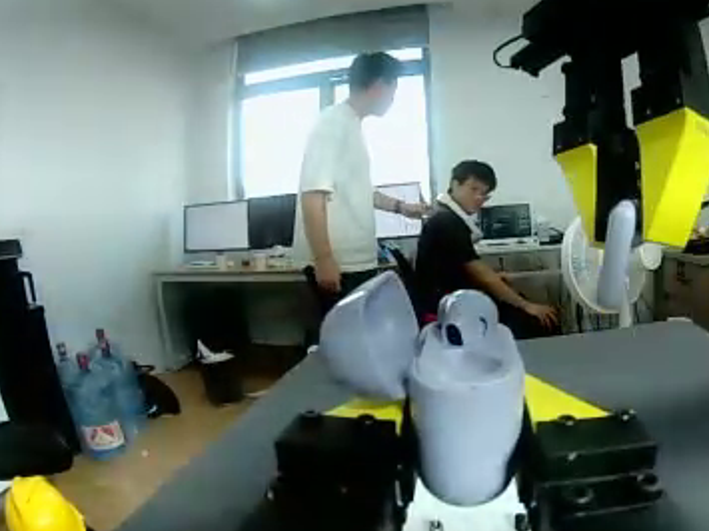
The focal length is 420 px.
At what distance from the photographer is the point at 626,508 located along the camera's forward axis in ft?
0.19

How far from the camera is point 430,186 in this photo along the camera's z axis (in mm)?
2859

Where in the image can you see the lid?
[370, 332]

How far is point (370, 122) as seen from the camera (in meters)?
3.01

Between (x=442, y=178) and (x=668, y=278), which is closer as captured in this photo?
(x=668, y=278)

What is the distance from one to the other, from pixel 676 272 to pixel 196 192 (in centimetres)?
322.8

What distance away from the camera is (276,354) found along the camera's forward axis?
2.97 metres

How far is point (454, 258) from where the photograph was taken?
1676 millimetres

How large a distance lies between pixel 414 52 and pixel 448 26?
12.60 inches

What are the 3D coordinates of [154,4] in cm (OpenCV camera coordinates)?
(-154.4, -170.1, 231.1)

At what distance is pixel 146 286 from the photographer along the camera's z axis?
2.63 metres

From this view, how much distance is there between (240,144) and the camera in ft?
10.90

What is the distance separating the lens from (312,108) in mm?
3140

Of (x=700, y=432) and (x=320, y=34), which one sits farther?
(x=320, y=34)

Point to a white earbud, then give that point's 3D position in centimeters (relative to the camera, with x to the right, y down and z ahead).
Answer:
[616, 254], at (7.3, -0.2, 10.3)

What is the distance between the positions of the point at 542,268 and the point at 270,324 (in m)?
1.95

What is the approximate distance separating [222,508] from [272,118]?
129.32 inches

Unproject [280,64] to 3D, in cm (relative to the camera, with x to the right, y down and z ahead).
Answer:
(-66.4, -155.5, 307.1)

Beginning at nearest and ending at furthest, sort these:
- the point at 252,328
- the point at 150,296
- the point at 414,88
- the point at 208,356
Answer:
1. the point at 208,356
2. the point at 150,296
3. the point at 414,88
4. the point at 252,328
